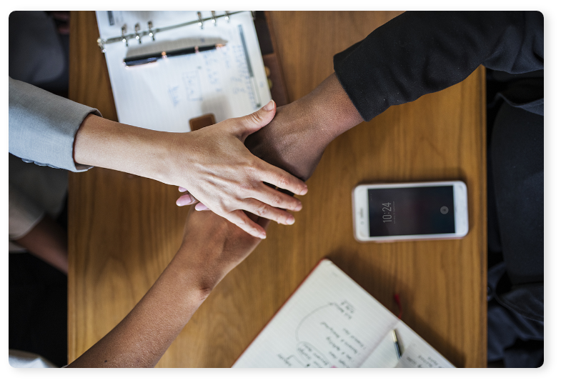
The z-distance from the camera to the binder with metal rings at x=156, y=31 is forty-nine centimetres.
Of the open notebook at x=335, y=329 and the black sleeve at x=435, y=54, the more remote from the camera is the open notebook.
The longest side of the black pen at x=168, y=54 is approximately thirteen centimetres.
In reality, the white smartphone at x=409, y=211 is seven centimetres wide.
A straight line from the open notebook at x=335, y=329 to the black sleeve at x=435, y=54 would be thirty-four centimetres long.
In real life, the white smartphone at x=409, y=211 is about fifteen centimetres long.
